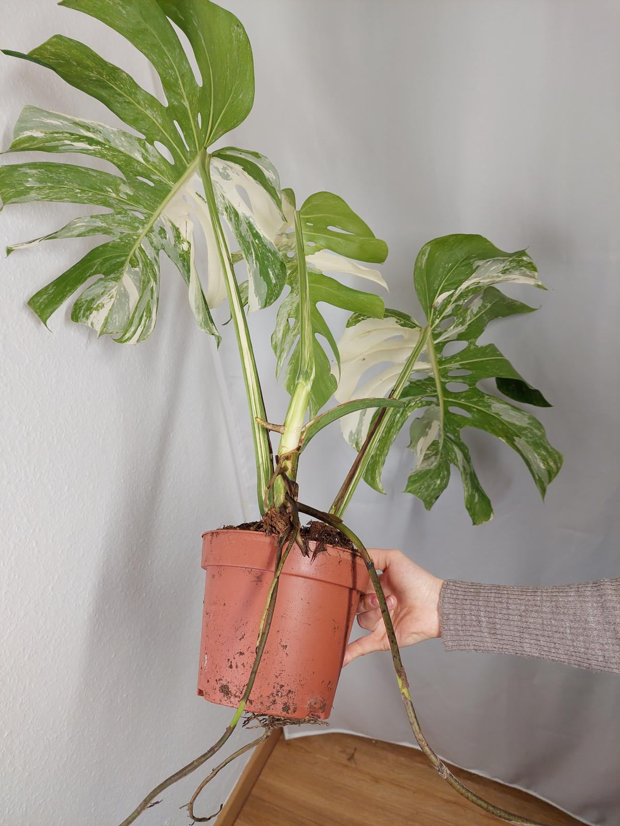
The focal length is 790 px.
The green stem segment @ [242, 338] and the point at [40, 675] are 38.1 centimeters apart.
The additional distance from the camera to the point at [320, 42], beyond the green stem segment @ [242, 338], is 26.5 centimeters.
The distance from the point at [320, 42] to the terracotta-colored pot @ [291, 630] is 75.3 centimeters.
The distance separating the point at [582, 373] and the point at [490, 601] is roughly 37.9 centimeters.
